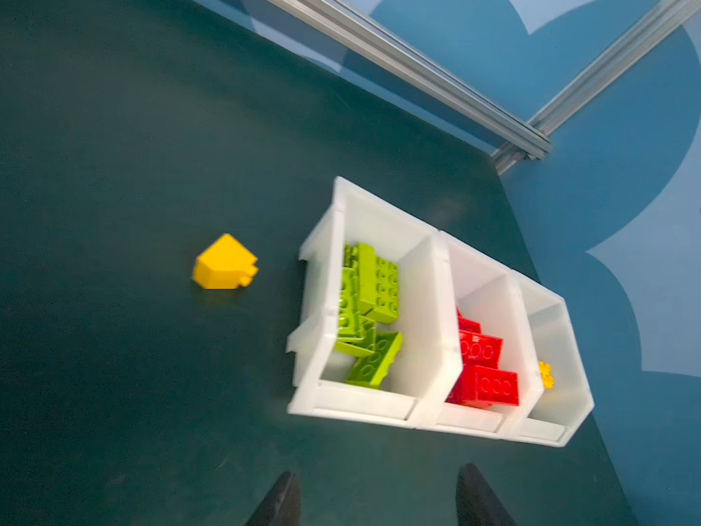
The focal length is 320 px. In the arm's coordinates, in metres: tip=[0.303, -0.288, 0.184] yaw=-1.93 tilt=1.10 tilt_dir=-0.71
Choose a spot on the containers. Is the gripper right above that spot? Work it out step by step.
Containers: pixel (359, 403)
Going straight down, the gripper lands at: (225, 490)
Gap right in the image ≈ 0.080 m
Gap up in the image ≈ 0.055 m
Image right, in the arm's axes = (cos(yaw), sin(yaw)) = (cos(-1.93), sin(-1.93)) = (-0.352, -0.936)
Image up, in the arm's axes = (-sin(yaw), cos(yaw)) = (0.936, -0.352)
Move = gap right × image right + gap up × image up = 0.080 × (-0.352, -0.936) + 0.055 × (0.936, -0.352) = (0.023, -0.094) m
Target = tip + move = (0.303, -0.288) + (0.023, -0.094) = (0.326, -0.382) m
Distance to move = √(0.023² + (-0.094)²) = 0.097 m
Lined up (within 0.02 m)? 0.097 ≥ 0.02, so no
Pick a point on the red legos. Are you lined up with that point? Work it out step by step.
Red legos: pixel (484, 374)
Going straight down, the gripper lands at: (225, 490)
Gap right in the image ≈ 0.204 m
Gap up in the image ≈ 0.089 m
Image right, in the arm's axes = (cos(yaw), sin(yaw)) = (cos(-1.93), sin(-1.93)) = (-0.352, -0.936)
Image up, in the arm's axes = (-sin(yaw), cos(yaw)) = (0.936, -0.352)
Move = gap right × image right + gap up × image up = 0.204 × (-0.352, -0.936) + 0.089 × (0.936, -0.352) = (0.011, -0.222) m
Target = tip + move = (0.303, -0.288) + (0.011, -0.222) = (0.314, -0.510) m
Distance to move = √(0.011² + (-0.222)²) = 0.222 m
Lined up (within 0.02 m)? 0.222 ≥ 0.02, so no
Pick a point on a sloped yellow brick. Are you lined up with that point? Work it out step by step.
Sloped yellow brick: pixel (224, 263)
Going straight down, the gripper lands at: (225, 490)
Gap right in the image ≈ -0.038 m
Gap up in the image ≈ 0.135 m
Image right, in the arm's axes = (cos(yaw), sin(yaw)) = (cos(-1.93), sin(-1.93)) = (-0.352, -0.936)
Image up, in the arm's axes = (-sin(yaw), cos(yaw)) = (0.936, -0.352)
Move = gap right × image right + gap up × image up = -0.038 × (-0.352, -0.936) + 0.135 × (0.936, -0.352) = (0.140, -0.012) m
Target = tip + move = (0.303, -0.288) + (0.140, -0.012) = (0.443, -0.300) m
Distance to move = √(0.140² + (-0.012)²) = 0.141 m
Lined up (within 0.02 m)? 0.141 ≥ 0.02, so no
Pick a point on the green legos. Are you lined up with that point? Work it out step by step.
Green legos: pixel (371, 303)
Going straight down, the gripper lands at: (225, 490)
Gap right in the image ≈ 0.090 m
Gap up in the image ≈ 0.139 m
Image right, in the arm's axes = (cos(yaw), sin(yaw)) = (cos(-1.93), sin(-1.93)) = (-0.352, -0.936)
Image up, in the arm's axes = (-sin(yaw), cos(yaw)) = (0.936, -0.352)
Move = gap right × image right + gap up × image up = 0.090 × (-0.352, -0.936) + 0.139 × (0.936, -0.352) = (0.098, -0.133) m
Target = tip + move = (0.303, -0.288) + (0.098, -0.133) = (0.401, -0.421) m
Distance to move = √(0.098² + (-0.133)²) = 0.165 m
Lined up (within 0.02 m)? 0.165 ≥ 0.02, so no
